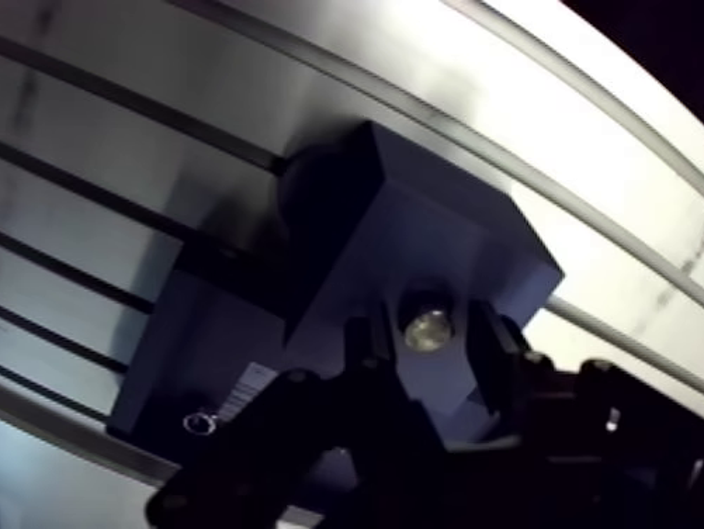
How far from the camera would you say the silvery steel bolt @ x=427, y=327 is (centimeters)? Around 18.1 cm.
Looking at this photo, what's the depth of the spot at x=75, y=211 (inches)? Around 9.3 in.
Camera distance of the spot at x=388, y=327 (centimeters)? Around 16.2 cm.
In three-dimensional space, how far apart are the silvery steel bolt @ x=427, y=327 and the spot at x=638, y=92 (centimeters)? Around 15.1 cm.
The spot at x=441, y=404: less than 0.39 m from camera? Yep.
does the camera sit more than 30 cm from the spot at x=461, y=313 Nope.
